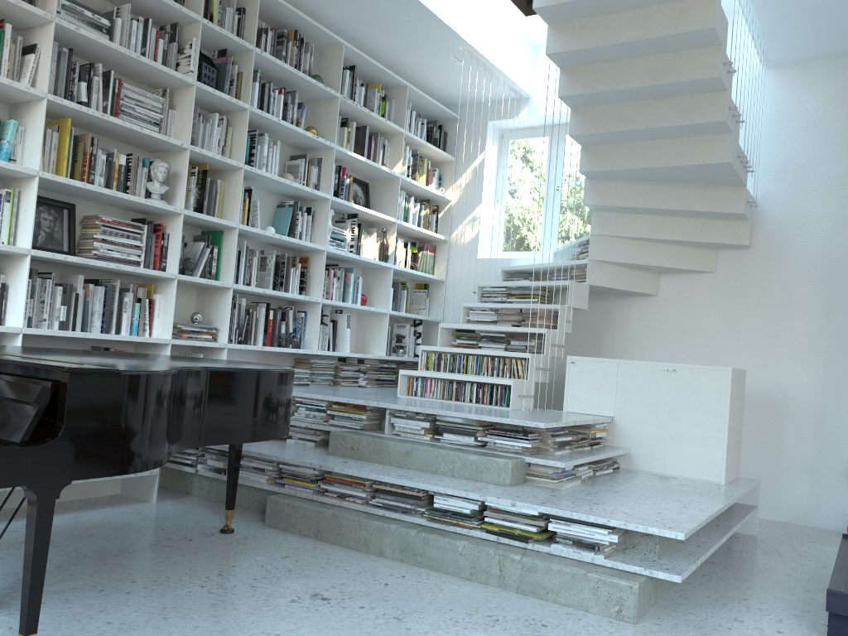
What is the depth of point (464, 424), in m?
3.968
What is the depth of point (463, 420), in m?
3.949
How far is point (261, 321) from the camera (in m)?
4.933
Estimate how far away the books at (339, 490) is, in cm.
373.0
